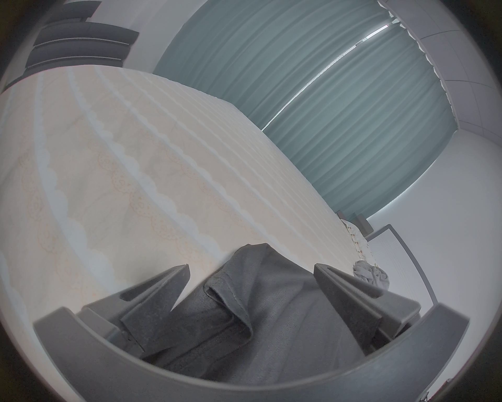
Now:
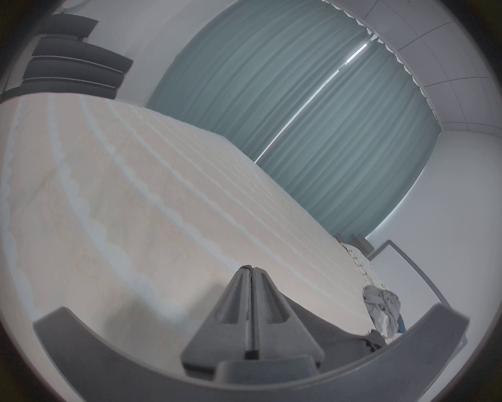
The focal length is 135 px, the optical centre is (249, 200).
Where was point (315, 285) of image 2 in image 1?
[300, 234]
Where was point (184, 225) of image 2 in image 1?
[184, 156]
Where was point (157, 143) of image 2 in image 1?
[165, 101]
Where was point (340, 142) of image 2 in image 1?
[350, 118]
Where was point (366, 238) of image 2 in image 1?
[367, 219]
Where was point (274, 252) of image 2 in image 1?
[262, 195]
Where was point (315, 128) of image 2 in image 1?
[325, 100]
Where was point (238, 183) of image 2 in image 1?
[238, 141]
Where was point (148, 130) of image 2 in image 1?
[158, 92]
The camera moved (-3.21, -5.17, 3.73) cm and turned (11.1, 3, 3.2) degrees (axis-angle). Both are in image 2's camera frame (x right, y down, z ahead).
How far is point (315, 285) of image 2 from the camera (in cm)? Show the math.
Match in image 1: (300, 234)
Lens distortion: too large to triangulate
Depth by eye: about 23.4 cm
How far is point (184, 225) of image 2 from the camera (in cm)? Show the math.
Match in image 1: (184, 156)
Lens distortion: too large to triangulate
Depth by eye: about 14.1 cm
